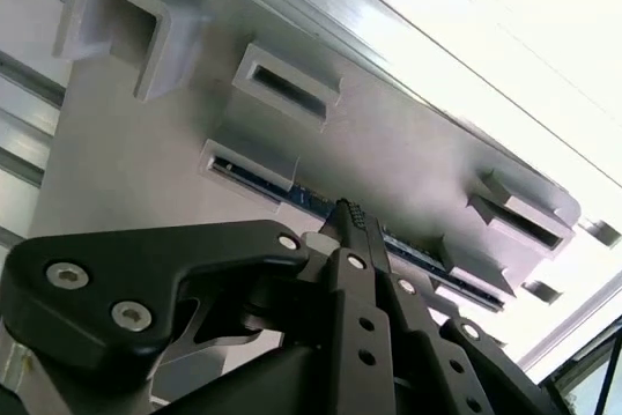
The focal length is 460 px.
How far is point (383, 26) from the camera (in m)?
0.172
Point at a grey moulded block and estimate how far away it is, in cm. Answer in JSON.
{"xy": [163, 37], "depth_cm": 13.5}
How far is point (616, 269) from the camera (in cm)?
22.6
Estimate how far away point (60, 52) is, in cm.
13.7
